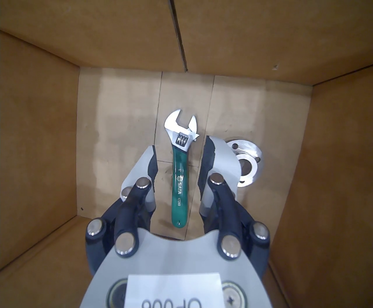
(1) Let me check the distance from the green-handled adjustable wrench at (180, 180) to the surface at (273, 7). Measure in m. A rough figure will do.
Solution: Approximately 0.16 m
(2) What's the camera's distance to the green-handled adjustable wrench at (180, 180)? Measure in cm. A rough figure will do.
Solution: Approximately 17 cm
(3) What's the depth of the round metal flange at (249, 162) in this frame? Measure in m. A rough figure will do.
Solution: Approximately 0.14 m
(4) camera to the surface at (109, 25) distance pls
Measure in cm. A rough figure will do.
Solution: Approximately 9 cm
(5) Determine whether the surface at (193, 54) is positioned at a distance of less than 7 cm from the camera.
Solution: No
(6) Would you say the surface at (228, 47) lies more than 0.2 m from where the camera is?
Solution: No
